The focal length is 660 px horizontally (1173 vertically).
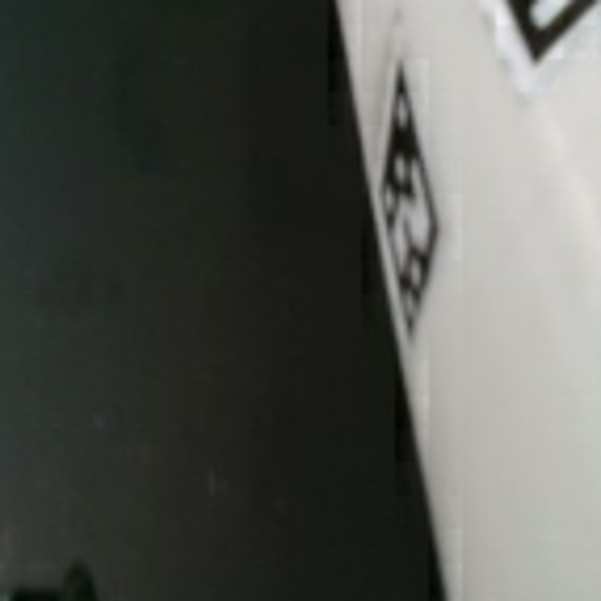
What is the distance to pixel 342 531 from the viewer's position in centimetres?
14.2

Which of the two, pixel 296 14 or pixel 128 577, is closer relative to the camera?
pixel 128 577

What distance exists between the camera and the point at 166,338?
0.16 metres

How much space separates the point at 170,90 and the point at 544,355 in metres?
0.12

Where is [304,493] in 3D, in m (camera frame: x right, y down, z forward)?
(0.001, 0.024, 0.145)

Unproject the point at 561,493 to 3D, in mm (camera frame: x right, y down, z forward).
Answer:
(27, 11, 68)

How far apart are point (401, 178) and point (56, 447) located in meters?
0.09

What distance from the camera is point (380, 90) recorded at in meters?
0.11

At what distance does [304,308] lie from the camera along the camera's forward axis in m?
0.15

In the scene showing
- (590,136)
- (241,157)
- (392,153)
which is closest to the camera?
(590,136)

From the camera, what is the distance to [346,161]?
0.16m

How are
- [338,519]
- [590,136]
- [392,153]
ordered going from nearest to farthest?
1. [590,136]
2. [392,153]
3. [338,519]

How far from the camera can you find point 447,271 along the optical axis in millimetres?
88

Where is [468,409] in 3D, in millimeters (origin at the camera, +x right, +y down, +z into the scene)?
(21, 8, 83)

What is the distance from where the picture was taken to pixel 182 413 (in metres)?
0.15

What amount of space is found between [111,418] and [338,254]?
0.181ft

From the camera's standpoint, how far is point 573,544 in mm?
66

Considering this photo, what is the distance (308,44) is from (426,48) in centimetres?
7.8

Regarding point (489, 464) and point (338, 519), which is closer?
point (489, 464)

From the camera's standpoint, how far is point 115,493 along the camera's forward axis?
0.15m

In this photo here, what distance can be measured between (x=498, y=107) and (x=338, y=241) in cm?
7.6

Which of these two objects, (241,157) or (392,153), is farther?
(241,157)
